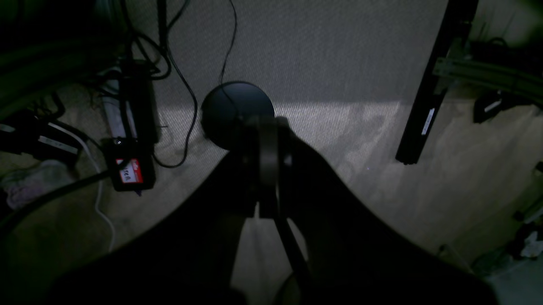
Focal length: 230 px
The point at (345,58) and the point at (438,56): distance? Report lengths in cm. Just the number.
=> 13.5
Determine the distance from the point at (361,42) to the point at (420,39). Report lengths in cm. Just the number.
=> 8.7
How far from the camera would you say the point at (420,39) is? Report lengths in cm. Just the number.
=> 30.5
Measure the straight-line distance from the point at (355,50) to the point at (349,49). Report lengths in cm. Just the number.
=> 0.8
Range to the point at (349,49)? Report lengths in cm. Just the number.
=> 29.0
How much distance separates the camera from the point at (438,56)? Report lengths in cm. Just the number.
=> 31.4
